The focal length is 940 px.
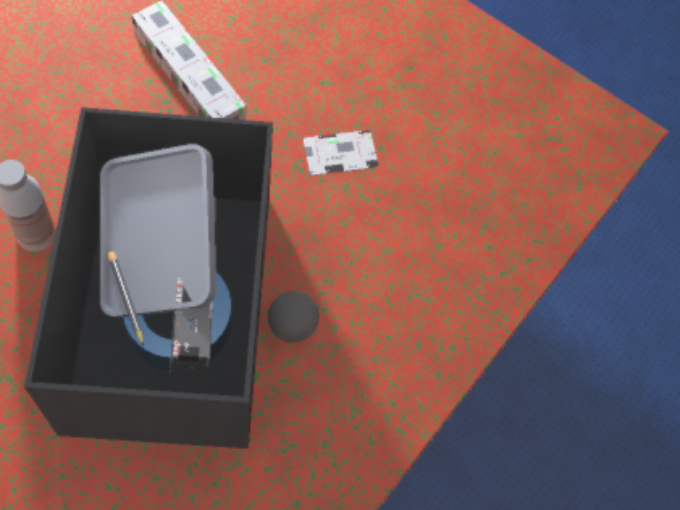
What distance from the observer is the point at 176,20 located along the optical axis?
1185mm

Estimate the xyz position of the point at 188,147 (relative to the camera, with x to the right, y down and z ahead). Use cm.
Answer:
(-15.3, -10.8, 93.5)

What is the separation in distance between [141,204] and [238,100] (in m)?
0.244

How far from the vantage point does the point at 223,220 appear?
1.106m

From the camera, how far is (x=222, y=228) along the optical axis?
110.1 cm

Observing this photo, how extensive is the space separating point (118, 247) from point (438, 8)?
1.922ft

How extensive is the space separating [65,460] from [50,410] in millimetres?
101

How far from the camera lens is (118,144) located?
101.5cm

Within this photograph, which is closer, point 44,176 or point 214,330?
point 214,330

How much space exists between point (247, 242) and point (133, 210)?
177 mm

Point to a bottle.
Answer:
[25, 207]

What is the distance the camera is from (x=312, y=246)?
43.51 inches

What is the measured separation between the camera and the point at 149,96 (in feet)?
3.853

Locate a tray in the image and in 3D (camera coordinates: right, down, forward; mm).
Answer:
(159, 229), at (-183, -25, 942)

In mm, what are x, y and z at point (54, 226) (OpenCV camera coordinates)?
(-329, -32, 1069)

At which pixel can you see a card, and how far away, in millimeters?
(340, 152), 1163 millimeters

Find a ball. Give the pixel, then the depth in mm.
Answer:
[293,317], 1007 mm

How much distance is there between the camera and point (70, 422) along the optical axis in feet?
3.057

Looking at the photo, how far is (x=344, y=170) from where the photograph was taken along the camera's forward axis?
115.2 centimetres
